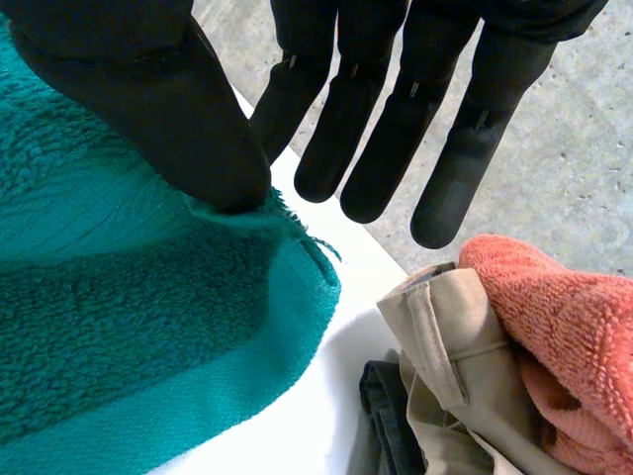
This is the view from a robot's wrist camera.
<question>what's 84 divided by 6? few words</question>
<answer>14</answer>
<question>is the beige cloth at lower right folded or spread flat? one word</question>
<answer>folded</answer>
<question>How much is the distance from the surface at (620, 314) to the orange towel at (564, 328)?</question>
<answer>1.7 centimetres</answer>
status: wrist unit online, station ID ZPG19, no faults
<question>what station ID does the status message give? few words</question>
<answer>ZPG19</answer>
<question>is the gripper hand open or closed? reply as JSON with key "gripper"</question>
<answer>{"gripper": "open"}</answer>
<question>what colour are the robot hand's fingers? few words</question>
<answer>black</answer>
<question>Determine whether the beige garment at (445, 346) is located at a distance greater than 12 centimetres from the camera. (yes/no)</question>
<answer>yes</answer>
